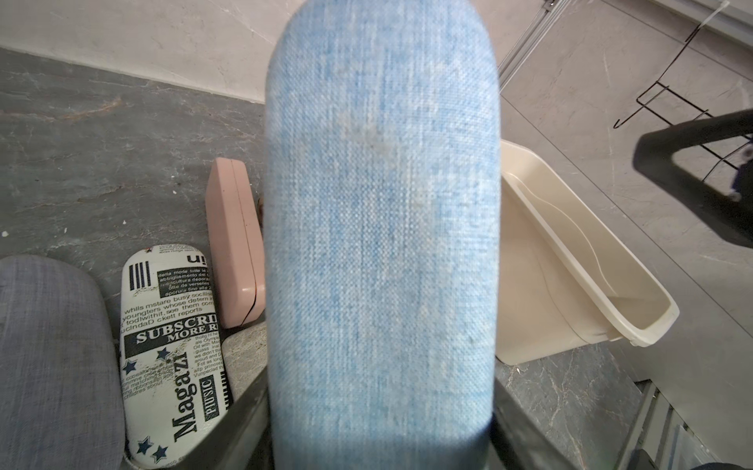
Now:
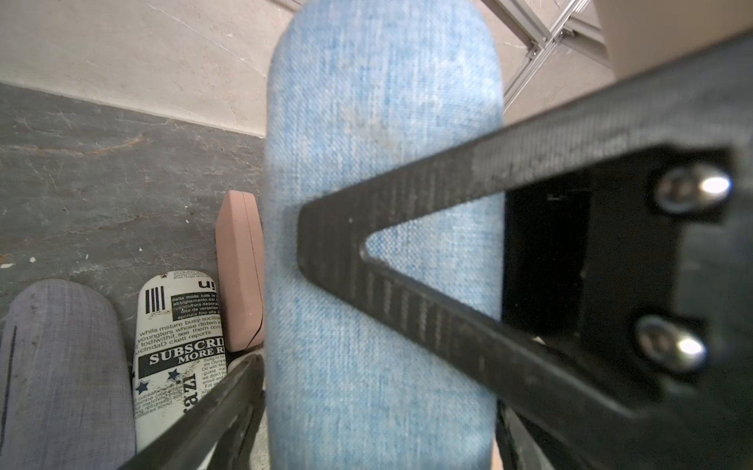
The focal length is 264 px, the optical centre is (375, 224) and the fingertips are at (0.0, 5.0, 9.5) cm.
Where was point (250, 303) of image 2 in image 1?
[243, 279]
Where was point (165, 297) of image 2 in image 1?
[150, 272]
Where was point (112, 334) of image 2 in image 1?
[94, 312]
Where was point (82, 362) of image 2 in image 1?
[58, 343]
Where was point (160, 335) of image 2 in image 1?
[147, 312]
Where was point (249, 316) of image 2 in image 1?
[243, 292]
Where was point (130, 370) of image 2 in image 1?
[116, 349]
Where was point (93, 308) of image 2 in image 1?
[71, 285]
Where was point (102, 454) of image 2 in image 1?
[86, 438]
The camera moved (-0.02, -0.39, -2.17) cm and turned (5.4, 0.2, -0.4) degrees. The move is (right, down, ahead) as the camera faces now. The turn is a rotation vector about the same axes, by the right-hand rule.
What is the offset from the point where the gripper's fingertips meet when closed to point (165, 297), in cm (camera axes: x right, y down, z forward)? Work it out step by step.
Match in image 1: (150, 272)
Lens distortion: small
Corrected for the turn = (150, 272) rotated by (-5.4, -0.2, 0.4) degrees = (143, 297)
Disparity in x = 143 - 165 = -22 px
Pixels from centre = 143 - 375 = -232 px
Depth = (focal length * move right - pixels from centre * move ahead) / disparity = (264 * (-0.02) - (-232) * (-2.17)) / (-22) = (-5.28 - 503.44) / (-22) = -508.72 / (-22) = 23.1 cm
Right of the camera: about -18.5 cm
Down from the camera: about 6.0 cm
Offset = (right, down, depth) - fingertips = (-18.5, 6.0, 23.1) - (0.0, 5.0, 9.5) = (-18.5, 1.0, 13.6) cm
Between the fingers? no
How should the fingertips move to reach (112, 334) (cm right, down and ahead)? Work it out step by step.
Match in image 1: (94, 312)
Lens distortion: small
Corrected for the turn = (94, 312) rotated by (-5.4, -0.2, 0.4) degrees = (81, 339)
Disparity in x = 81 - 112 = -31 px
Pixels from centre = 81 - 375 = -294 px
Depth = (focal length * move right - pixels from centre * move ahead) / disparity = (264 * (-0.02) - (-294) * (-2.17)) / (-31) = (-5.28 - 637.98) / (-31) = -643.26 / (-31) = 20.8 cm
Right of the camera: about -20.8 cm
Down from the camera: about 8.1 cm
Offset = (right, down, depth) - fingertips = (-20.8, 8.1, 20.8) - (0.0, 5.0, 9.5) = (-20.8, 3.1, 11.3) cm
Between the fingers? no
